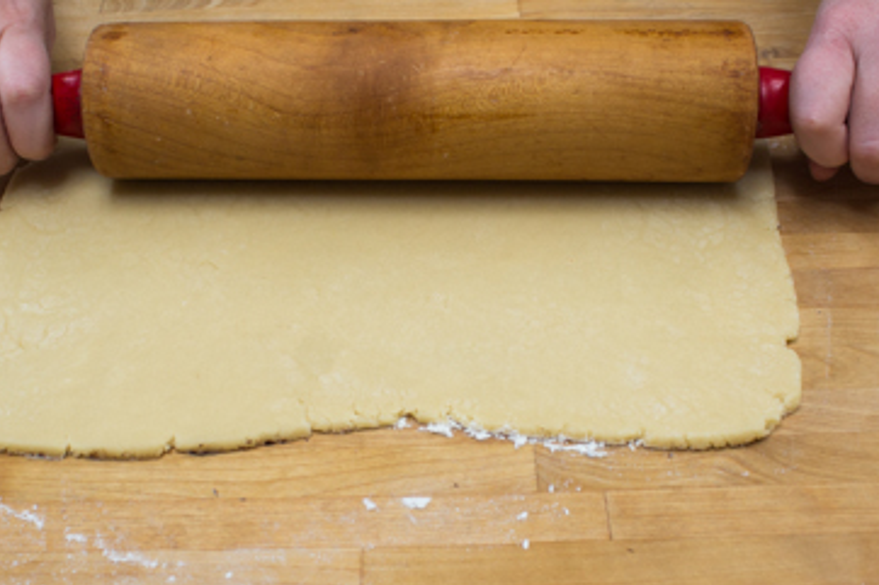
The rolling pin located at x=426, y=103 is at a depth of 56 centimeters.
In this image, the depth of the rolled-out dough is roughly 55 centimeters.
